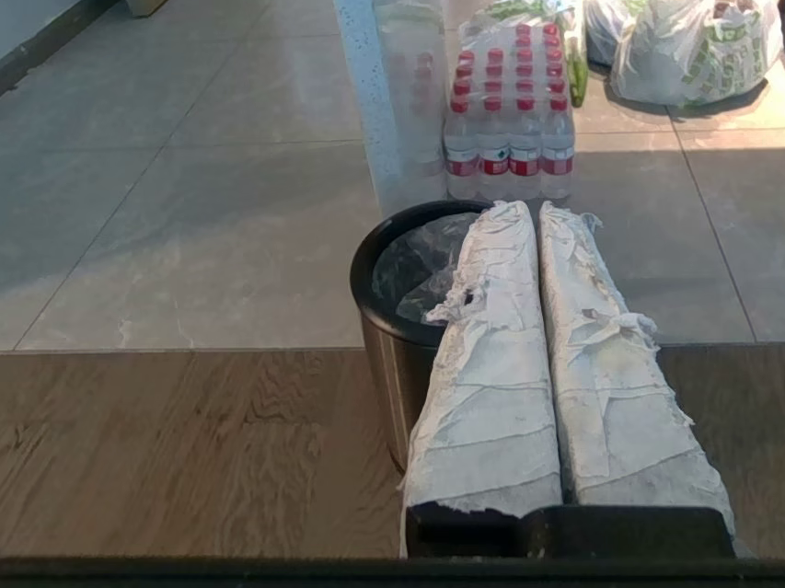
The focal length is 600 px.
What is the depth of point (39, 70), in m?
1.81
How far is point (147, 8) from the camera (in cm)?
208.2
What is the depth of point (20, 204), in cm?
130.3
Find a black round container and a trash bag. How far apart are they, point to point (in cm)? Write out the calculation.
Black round container: pixel (402, 340), depth ≈ 55.7 cm
Trash bag: pixel (701, 41), depth ≈ 133.9 cm
Difference in the image plane ≈ 80.8 cm
Depth difference = 133.9 - 55.7 = 78.2 cm
Total distance = sqrt(difference in the image plane^2 + depth difference^2) = sqrt(80.8^2 + 78.2^2) = 112.4 cm
